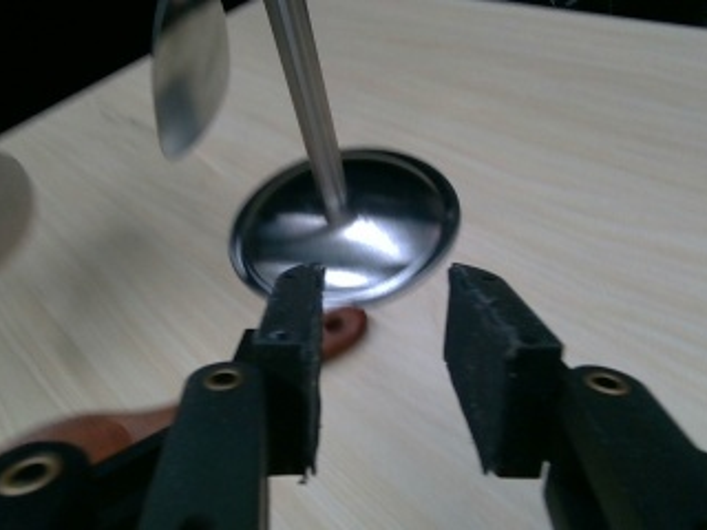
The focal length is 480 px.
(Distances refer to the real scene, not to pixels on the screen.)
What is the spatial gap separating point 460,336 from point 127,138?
0.43m

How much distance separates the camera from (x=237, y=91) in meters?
0.45

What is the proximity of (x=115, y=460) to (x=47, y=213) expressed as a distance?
1.248 ft

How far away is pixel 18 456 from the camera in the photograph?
2.21 inches

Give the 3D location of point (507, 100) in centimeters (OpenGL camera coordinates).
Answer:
(11.8, 12.6, -37.2)

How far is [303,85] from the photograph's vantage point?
234mm

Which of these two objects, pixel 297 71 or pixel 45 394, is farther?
pixel 45 394

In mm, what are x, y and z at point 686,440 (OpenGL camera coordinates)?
(40, -21, -58)

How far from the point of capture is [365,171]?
1.075ft

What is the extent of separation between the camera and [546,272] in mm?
259

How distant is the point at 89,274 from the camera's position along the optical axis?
31.4 centimetres

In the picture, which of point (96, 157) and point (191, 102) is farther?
point (96, 157)

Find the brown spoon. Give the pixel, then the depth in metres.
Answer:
(339, 330), 0.242 metres

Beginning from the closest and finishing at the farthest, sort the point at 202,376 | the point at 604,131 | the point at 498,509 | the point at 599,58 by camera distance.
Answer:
the point at 202,376 → the point at 498,509 → the point at 604,131 → the point at 599,58

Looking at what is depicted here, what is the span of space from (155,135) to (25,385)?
0.804 feet

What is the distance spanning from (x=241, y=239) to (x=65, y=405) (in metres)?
0.14

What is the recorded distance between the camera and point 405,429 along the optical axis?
0.21 metres

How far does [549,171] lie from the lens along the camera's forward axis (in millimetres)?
311
